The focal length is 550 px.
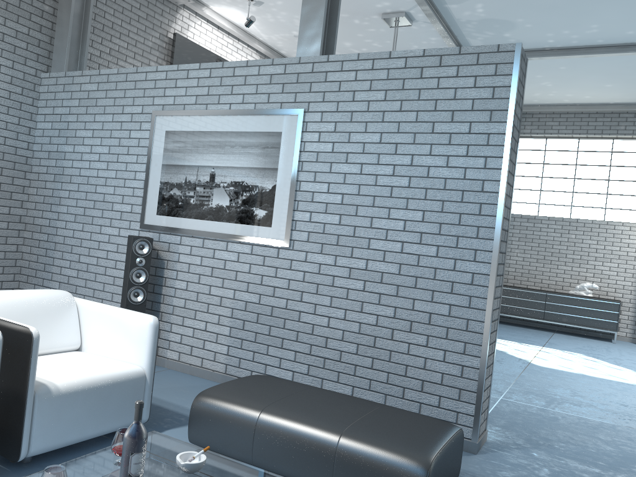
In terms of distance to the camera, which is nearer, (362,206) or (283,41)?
(362,206)

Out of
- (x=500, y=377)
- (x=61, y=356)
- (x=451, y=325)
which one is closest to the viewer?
(x=61, y=356)

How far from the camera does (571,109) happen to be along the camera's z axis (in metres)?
9.69

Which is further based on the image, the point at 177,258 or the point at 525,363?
the point at 525,363

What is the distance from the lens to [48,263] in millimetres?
5247

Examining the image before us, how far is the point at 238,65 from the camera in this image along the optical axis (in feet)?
14.1

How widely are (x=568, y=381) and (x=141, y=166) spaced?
4.71 metres

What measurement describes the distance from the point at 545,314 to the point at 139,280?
24.4ft

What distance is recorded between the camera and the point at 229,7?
709 cm

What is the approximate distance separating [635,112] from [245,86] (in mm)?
7967

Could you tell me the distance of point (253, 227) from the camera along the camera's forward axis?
4.15 metres

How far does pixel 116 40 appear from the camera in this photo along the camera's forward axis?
20.3ft

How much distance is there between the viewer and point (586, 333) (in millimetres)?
9600

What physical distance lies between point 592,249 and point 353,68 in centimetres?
749

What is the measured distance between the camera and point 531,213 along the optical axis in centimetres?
1030

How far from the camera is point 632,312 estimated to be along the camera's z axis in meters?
9.30

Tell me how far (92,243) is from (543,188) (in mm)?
8200

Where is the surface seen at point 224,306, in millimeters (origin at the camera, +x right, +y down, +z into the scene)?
(-723, 526, 4259)

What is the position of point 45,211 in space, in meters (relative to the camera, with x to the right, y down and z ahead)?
(-2.63, -0.26, 5.30)

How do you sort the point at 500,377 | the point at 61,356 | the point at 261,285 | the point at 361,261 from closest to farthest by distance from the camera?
the point at 61,356 → the point at 361,261 → the point at 261,285 → the point at 500,377

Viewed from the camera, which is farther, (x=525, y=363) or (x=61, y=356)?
(x=525, y=363)

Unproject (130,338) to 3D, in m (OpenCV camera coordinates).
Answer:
(-1.06, 0.57, 3.12)

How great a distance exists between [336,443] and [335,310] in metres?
1.41
